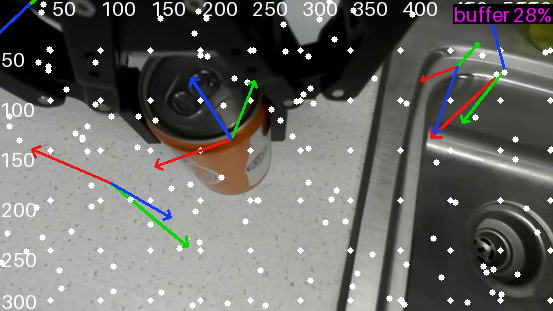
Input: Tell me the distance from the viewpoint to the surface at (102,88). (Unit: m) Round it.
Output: ~0.11 meters.
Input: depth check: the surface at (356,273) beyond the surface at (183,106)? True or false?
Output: True.
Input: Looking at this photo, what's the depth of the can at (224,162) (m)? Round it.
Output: ~0.15 meters.
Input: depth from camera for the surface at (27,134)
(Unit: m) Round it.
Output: ~0.28 meters.
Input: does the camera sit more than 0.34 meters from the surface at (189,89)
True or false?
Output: False.
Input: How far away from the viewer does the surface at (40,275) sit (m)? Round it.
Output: ~0.24 meters.
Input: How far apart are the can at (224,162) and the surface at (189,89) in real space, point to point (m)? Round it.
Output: ~0.04 meters.
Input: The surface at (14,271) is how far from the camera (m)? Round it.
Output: ~0.24 meters.
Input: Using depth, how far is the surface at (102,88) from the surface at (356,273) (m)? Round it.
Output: ~0.21 meters.
